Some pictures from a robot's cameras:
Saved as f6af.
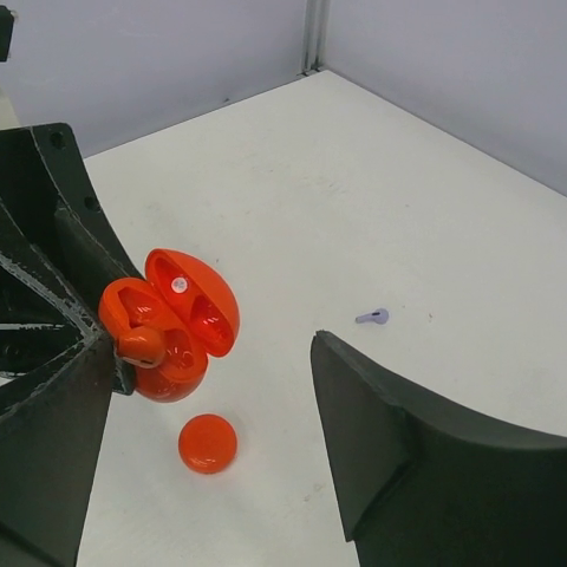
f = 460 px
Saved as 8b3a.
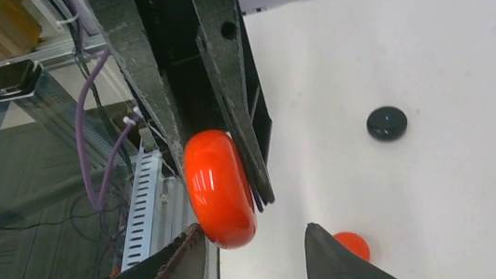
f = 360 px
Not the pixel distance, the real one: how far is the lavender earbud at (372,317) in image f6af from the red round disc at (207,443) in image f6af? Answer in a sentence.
I get 0.212 m.
